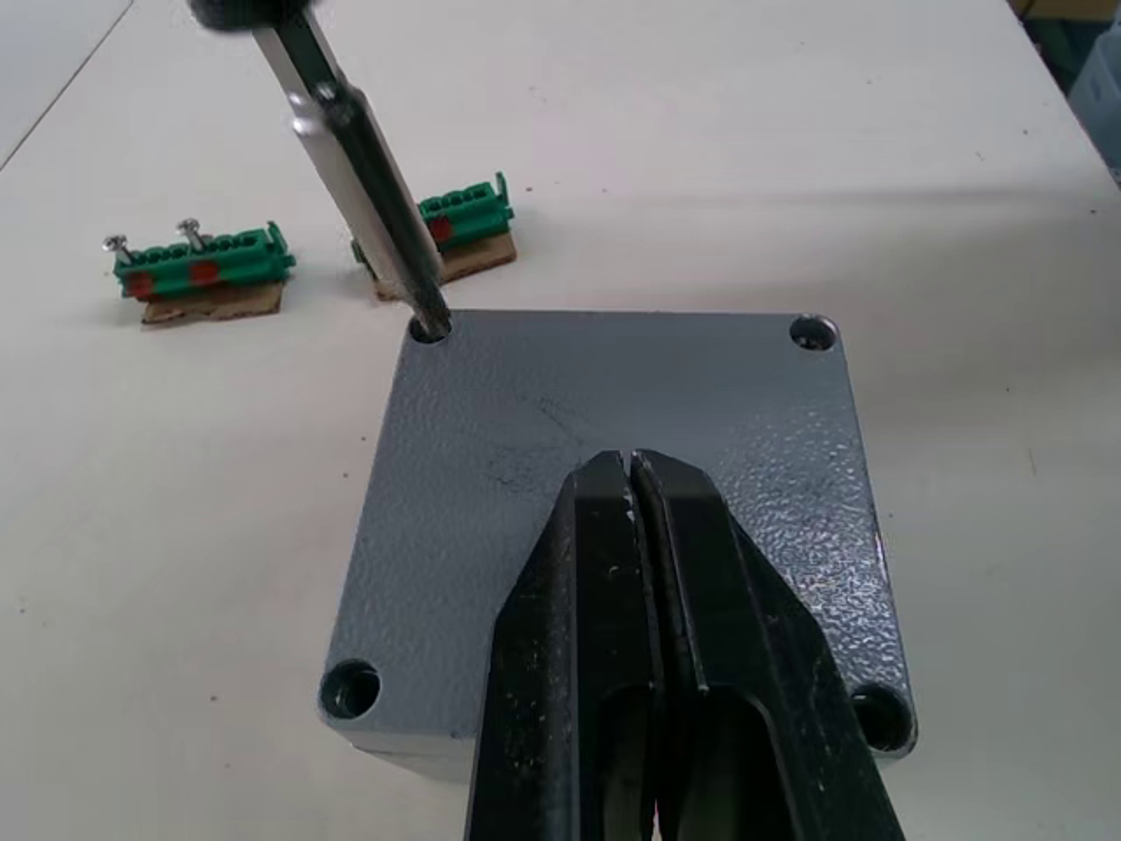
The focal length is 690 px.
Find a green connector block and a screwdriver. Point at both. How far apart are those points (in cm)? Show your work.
Green connector block: at (247, 258), depth ≈ 19.8 cm
Screwdriver: at (337, 127), depth ≈ 8.6 cm
Offset in the image plane ≈ 6.3 cm
Depth offset = 19.8 − 8.6 = 11.2 cm
Straight-line distance = √(offset in the image plane² + depth offset²) = √(6.3² + 11.2²) = 12.9 cm
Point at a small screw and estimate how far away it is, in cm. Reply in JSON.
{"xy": [114, 244], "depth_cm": 19.6}
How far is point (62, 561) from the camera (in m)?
0.161
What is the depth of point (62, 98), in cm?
27.1
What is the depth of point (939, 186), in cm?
21.8
